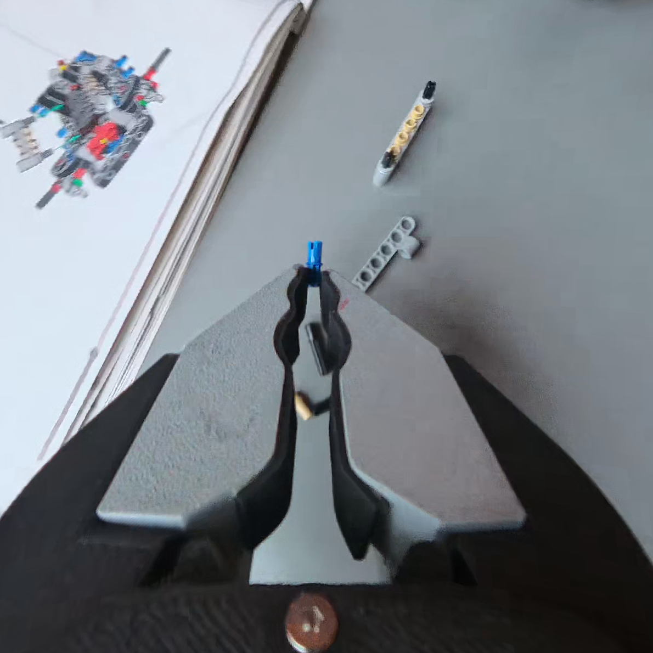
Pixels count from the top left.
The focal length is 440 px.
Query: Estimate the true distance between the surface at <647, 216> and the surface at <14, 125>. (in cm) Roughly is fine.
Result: Just about 31 cm.
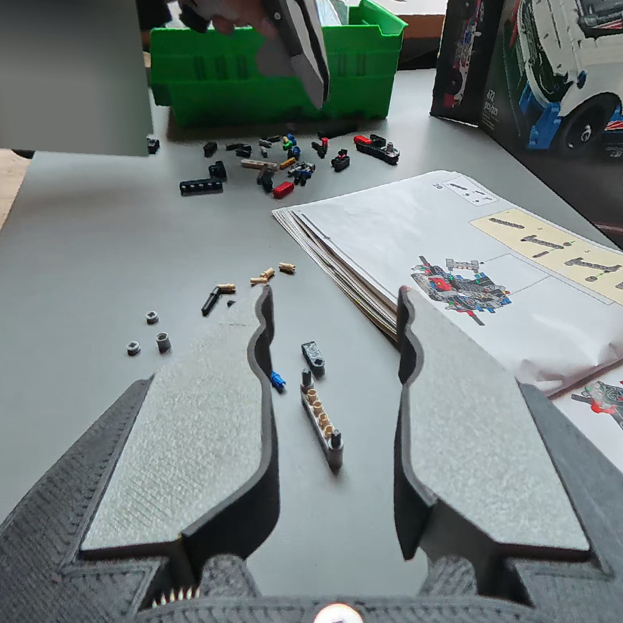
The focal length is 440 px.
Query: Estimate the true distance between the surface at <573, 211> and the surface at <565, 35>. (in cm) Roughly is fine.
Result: Just about 16 cm.
